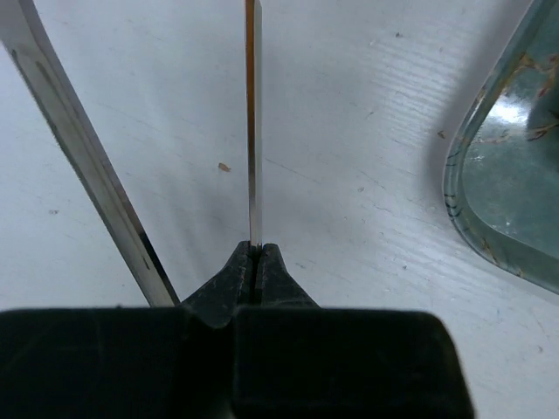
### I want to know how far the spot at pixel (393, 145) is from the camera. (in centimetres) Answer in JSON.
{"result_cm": 15.9}

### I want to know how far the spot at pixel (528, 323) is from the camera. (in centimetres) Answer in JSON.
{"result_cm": 17.0}

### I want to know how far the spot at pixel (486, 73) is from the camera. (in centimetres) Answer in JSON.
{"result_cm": 14.3}

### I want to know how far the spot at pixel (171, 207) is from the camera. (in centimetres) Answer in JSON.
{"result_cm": 19.5}

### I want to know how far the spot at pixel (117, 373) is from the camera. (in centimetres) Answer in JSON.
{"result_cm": 3.0}

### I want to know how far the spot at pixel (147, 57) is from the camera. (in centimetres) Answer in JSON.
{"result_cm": 17.3}

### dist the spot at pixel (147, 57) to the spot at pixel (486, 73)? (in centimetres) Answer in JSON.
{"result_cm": 15.8}

